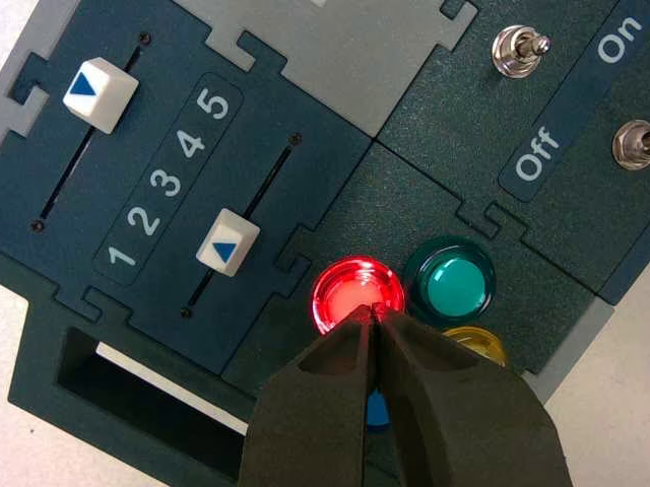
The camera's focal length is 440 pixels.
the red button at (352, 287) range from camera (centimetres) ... 15
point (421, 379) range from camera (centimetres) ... 8
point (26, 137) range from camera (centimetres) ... 14
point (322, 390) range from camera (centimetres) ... 8
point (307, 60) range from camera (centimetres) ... 14
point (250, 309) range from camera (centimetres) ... 15
